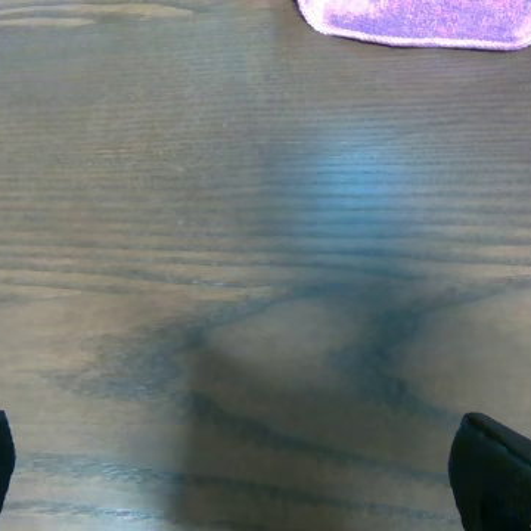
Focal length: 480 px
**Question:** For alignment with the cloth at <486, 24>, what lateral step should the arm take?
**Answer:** 13.9 cm to the right

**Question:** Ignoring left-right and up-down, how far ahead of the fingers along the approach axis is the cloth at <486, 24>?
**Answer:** ~21.5 cm

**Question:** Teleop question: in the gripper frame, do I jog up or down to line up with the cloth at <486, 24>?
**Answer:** up

